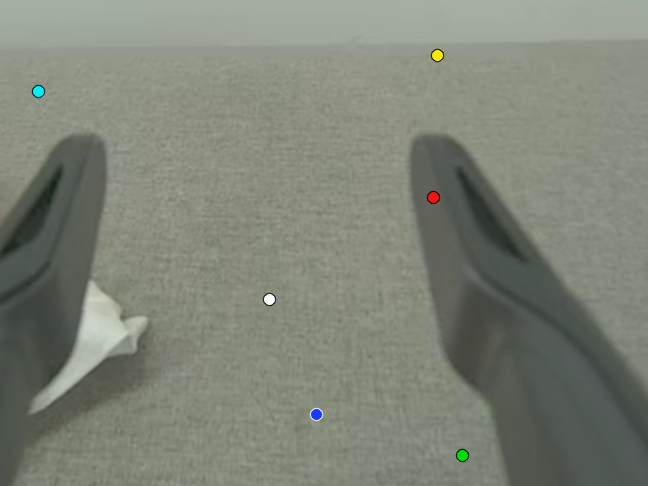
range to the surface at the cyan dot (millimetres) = 446
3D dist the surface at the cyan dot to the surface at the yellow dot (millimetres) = 251
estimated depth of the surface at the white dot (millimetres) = 314
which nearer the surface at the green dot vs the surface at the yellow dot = surface at the green dot
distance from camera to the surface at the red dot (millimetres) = 99
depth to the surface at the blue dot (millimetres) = 278
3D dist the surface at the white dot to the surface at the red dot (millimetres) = 220
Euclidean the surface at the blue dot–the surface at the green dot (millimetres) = 50
